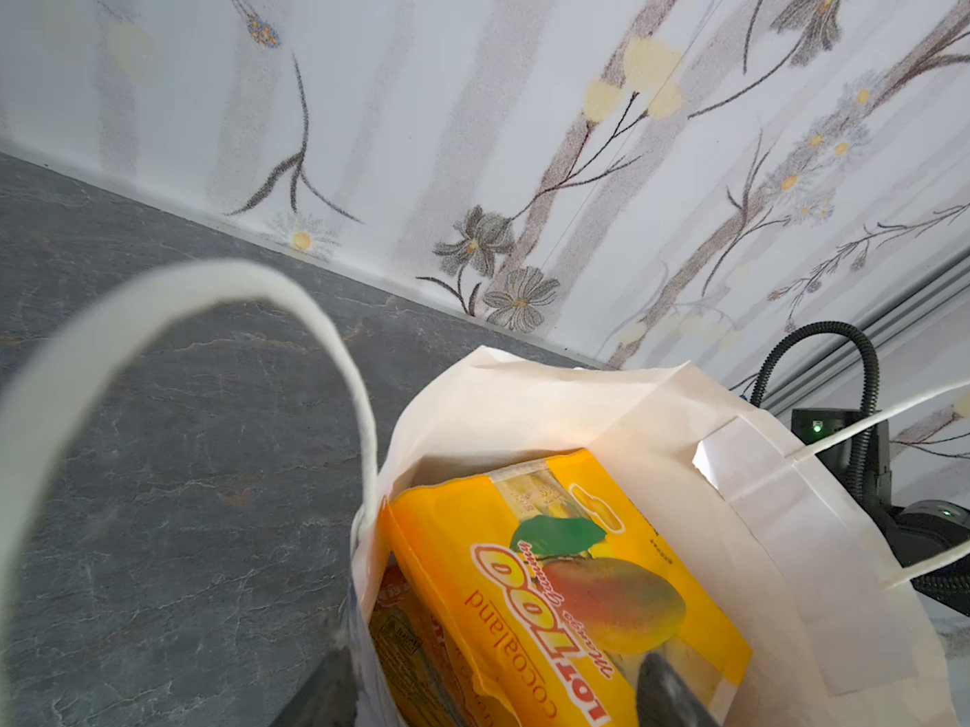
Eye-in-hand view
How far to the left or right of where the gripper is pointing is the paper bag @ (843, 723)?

right 15.0 cm

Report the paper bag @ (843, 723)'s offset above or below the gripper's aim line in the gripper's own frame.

down 11.5 cm

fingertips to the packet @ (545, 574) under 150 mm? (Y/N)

Y

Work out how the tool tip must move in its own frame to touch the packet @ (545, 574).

right 2.1 cm / down 5.2 cm / forward 7.7 cm

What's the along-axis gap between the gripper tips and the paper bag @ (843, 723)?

5.7 cm

